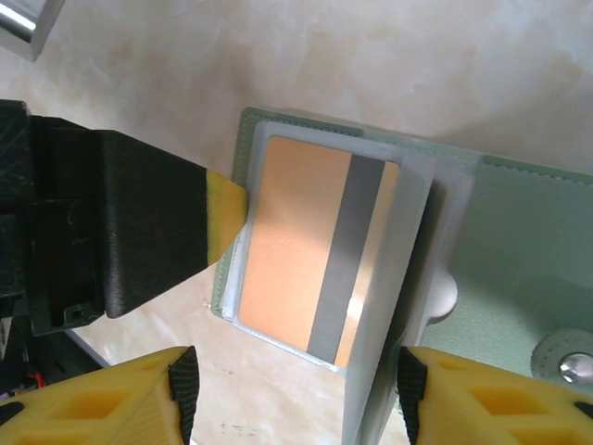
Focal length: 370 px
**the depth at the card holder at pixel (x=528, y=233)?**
4.7 in.

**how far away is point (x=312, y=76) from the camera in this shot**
5.9 in.

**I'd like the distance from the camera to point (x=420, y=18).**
5.0 in.

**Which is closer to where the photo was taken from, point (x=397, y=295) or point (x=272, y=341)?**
Point (x=397, y=295).

